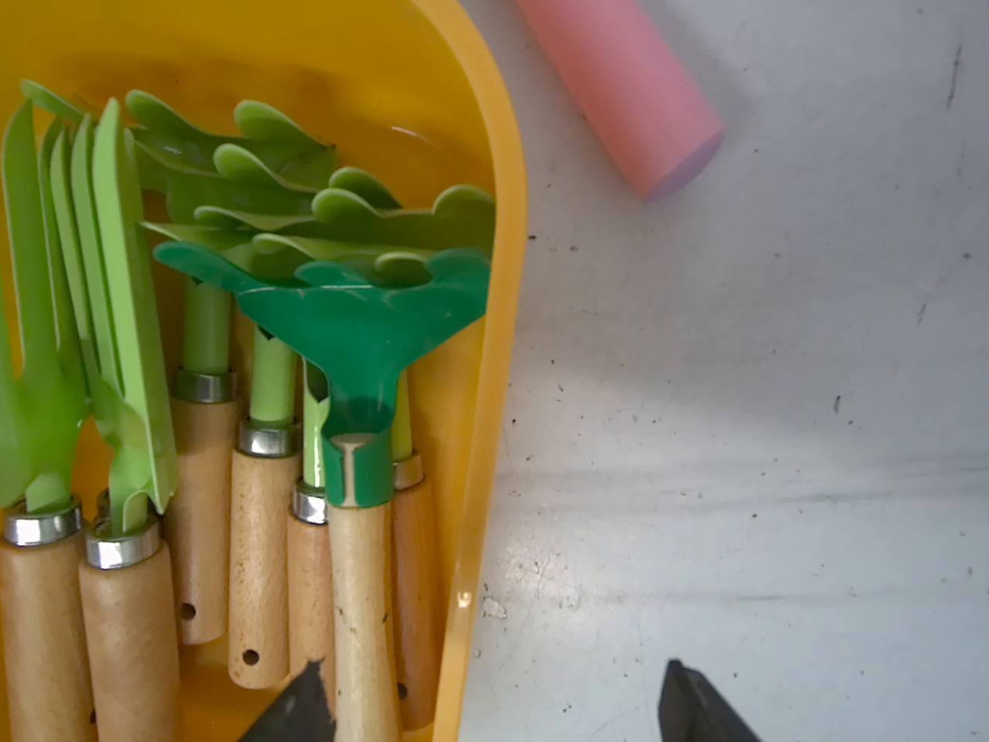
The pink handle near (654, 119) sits 128 mm from the gripper's fingertips.
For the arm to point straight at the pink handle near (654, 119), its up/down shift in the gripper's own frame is 90 mm up.
